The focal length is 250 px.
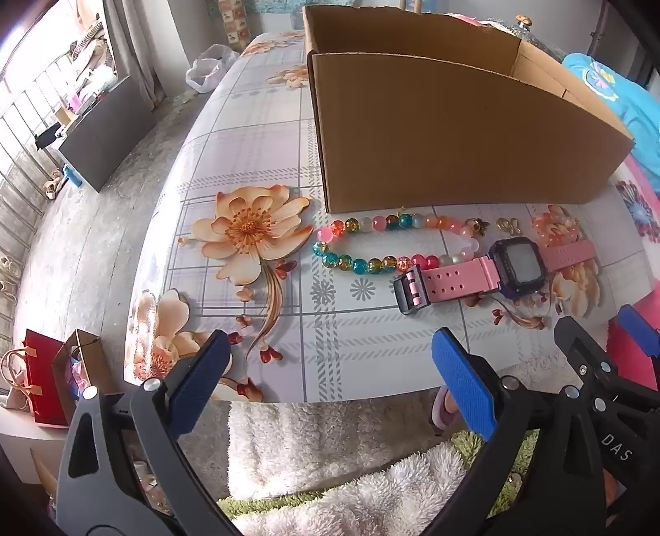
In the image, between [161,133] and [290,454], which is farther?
[161,133]

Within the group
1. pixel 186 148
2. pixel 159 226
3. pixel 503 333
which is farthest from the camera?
pixel 186 148

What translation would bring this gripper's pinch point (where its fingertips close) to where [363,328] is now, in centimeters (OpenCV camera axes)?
(1.8, 0.3, 1.0)

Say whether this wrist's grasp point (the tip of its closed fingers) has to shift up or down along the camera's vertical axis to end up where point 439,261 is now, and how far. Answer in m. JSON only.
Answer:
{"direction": "up", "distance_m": 0.035}

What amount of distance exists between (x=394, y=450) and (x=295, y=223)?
0.188 m

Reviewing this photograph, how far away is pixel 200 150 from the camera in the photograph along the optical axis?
0.696 ft

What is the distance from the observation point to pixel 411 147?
0.121m

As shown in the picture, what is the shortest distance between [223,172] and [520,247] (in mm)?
241

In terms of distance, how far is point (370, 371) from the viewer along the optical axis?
0.130 m

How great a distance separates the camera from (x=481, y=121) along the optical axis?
100mm

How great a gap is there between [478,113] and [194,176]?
22.2cm

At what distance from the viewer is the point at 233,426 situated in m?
0.164

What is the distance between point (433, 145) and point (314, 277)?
0.343 ft

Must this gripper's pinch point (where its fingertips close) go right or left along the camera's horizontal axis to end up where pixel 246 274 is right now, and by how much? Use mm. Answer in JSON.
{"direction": "left", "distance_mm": 54}

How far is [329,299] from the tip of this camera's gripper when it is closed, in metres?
0.022

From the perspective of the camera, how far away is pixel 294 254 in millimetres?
162

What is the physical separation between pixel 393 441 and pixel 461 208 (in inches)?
7.42

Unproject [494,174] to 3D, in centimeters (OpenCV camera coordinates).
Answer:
(11.1, -6.1, 14.0)

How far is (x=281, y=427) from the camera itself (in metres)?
0.148

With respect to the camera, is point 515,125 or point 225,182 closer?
point 515,125

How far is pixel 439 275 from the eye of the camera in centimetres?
14.1

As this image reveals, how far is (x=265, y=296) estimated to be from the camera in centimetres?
14.9

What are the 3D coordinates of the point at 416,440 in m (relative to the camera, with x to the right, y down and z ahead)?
(0.068, 0.146, 0.161)

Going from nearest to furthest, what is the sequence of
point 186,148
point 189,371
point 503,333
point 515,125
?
point 189,371
point 515,125
point 503,333
point 186,148

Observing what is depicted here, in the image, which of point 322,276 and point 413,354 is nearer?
point 413,354

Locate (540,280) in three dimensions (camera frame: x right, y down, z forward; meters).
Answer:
(0.143, 0.012, 0.130)

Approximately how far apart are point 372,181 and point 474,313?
0.105m
